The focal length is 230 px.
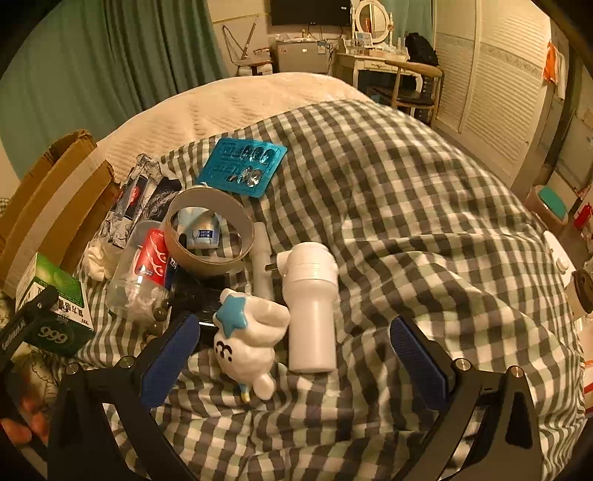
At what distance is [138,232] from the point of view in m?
0.181

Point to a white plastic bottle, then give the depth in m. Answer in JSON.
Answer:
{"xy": [311, 307], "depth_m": 0.154}

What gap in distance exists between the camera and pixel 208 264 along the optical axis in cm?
17.6

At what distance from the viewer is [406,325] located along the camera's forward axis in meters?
0.091

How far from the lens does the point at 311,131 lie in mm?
220

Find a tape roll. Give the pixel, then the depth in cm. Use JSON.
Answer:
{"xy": [209, 229], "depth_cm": 22.5}

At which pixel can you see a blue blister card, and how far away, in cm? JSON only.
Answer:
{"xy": [243, 167], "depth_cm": 23.3}

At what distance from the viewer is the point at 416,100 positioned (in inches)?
51.77

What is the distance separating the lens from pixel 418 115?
6.026ft

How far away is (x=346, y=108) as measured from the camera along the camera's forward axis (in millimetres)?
225

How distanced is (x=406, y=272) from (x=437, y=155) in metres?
0.115

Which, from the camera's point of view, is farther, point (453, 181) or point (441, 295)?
point (453, 181)

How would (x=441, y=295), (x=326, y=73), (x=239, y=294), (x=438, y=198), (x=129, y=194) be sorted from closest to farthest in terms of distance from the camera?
(x=441, y=295)
(x=239, y=294)
(x=438, y=198)
(x=129, y=194)
(x=326, y=73)

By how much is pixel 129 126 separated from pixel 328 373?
0.607 metres

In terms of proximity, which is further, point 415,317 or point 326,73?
point 326,73

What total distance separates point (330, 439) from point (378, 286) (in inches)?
4.37

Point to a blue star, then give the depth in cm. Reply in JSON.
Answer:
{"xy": [233, 314], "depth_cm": 13.1}

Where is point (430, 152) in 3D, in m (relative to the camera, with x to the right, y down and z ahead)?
(0.120, -0.085, 0.168)

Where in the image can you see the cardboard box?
[48,207]

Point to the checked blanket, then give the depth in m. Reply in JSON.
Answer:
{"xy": [408, 222], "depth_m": 0.169}

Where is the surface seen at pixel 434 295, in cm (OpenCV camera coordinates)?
(8.4, 2.9, 11.9)

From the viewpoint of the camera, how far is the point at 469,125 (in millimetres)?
1473

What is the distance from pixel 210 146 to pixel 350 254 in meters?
0.236
